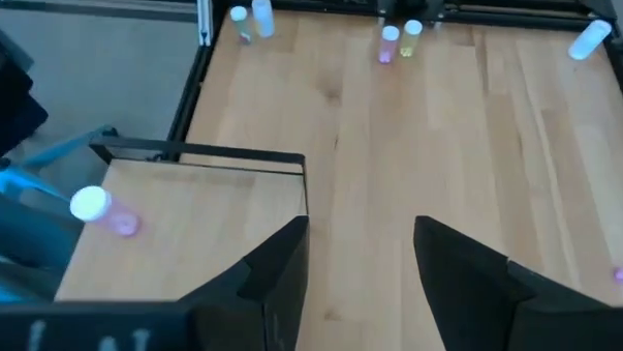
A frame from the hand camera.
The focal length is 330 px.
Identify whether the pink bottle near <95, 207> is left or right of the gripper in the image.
Left for the pink bottle near <95, 207>.
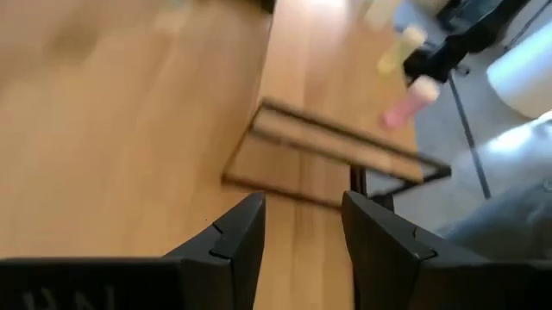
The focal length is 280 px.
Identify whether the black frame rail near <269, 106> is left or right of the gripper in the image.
Left for the black frame rail near <269, 106>.
